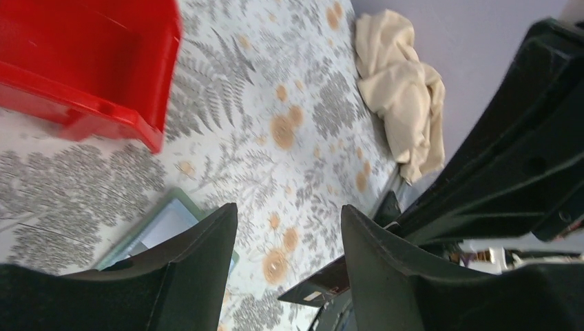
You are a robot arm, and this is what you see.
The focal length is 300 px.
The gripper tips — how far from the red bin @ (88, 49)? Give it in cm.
21.4
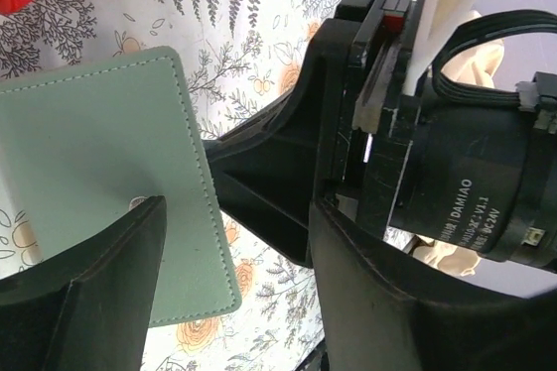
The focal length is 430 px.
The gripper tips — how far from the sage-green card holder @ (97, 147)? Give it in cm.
5.3
